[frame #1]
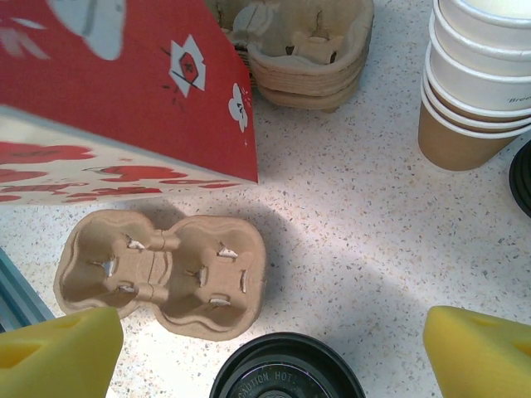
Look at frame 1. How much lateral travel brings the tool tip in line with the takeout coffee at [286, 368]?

0.9 centimeters to the right

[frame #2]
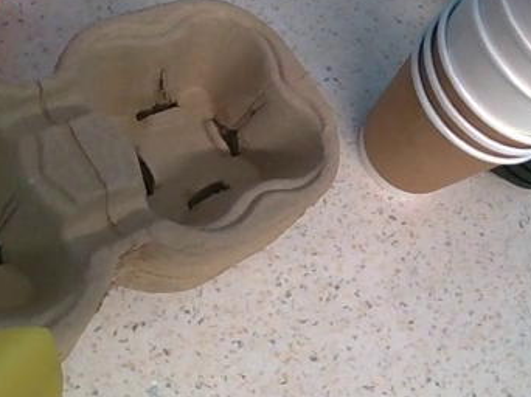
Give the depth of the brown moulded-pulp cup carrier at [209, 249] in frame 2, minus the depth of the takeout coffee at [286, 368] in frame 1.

4.7 centimeters

